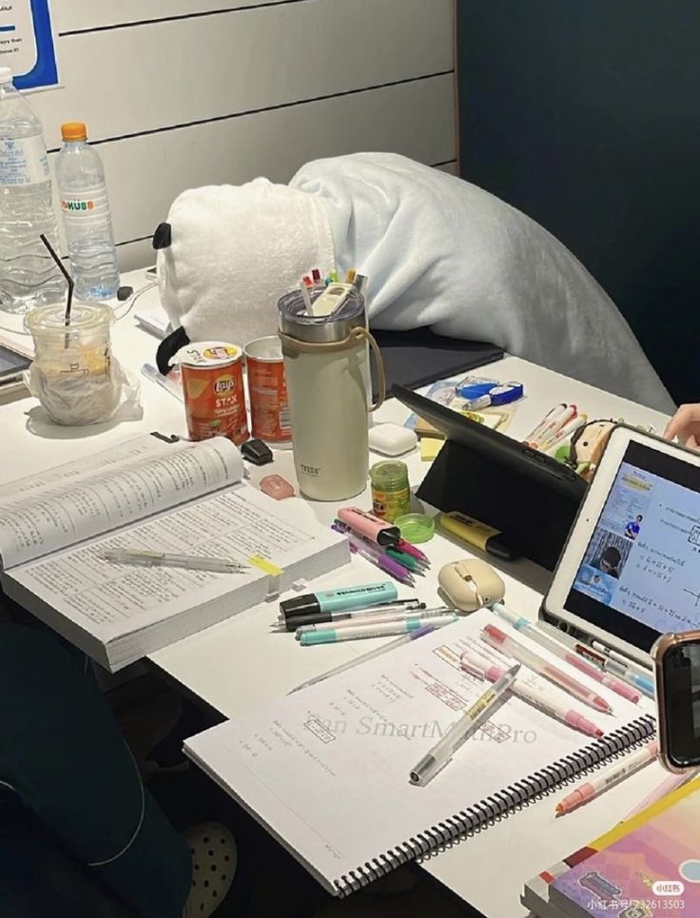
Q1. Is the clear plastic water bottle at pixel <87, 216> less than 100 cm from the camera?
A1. No.

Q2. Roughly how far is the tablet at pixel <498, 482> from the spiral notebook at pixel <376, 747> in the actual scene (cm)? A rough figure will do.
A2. Estimated: 32 cm.

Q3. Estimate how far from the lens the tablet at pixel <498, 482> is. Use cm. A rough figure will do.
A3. Approximately 158 cm.

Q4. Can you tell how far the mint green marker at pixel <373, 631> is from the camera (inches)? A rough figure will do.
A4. It's roughly 58 in from the lens.

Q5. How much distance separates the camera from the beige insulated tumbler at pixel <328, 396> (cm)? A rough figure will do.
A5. Roughly 161 cm from the viewpoint.

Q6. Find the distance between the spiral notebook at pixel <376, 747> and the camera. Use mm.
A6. Estimated at 1346 mm.

